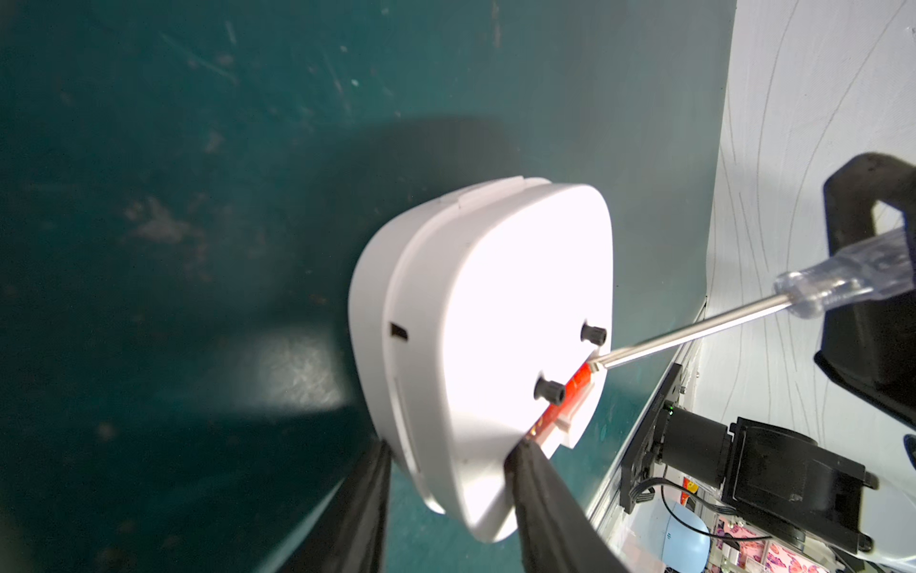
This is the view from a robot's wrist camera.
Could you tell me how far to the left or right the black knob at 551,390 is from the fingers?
To be in line with the black knob at 551,390, the fingertips should slide 2.8 cm to the right.
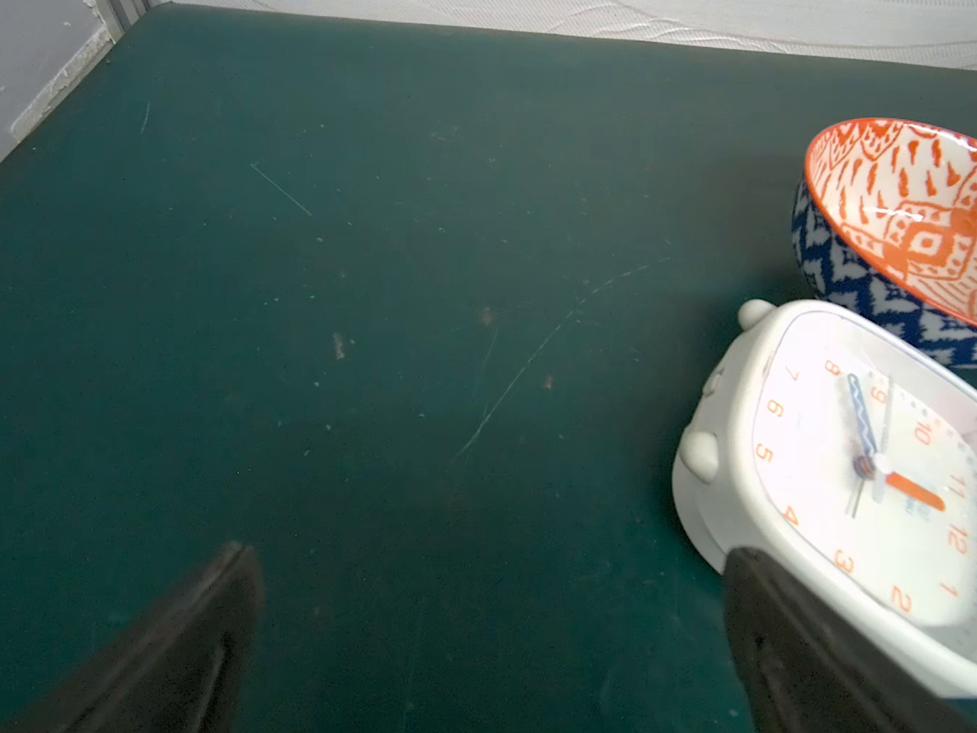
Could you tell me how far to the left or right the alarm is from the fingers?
To be in line with the alarm, the fingertips should slide 11.0 cm to the right.
